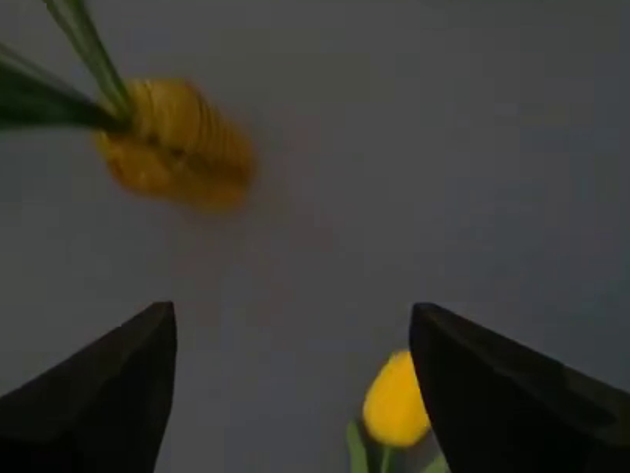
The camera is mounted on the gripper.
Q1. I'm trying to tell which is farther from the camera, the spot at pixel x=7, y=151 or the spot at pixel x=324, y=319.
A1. spot at pixel x=7, y=151

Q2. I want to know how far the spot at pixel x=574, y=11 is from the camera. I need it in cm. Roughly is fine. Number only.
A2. 28

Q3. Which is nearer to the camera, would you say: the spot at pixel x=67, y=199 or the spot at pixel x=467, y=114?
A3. spot at pixel x=467, y=114

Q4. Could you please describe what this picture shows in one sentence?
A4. Two dark gripper fingers reach in from the bottom of a dim view of a plain grey surface, with a yellow tulip near the right finger and a ribbed yellow-orange object with long green leaves at the upper left.

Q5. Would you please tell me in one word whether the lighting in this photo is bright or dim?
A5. Dim

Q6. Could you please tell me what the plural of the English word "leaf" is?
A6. The plural of "leaf" is "leaves".

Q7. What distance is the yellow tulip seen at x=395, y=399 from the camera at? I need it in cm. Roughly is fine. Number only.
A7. 25

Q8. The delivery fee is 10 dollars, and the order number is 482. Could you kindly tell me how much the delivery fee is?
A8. The delivery fee is 10 dollars.

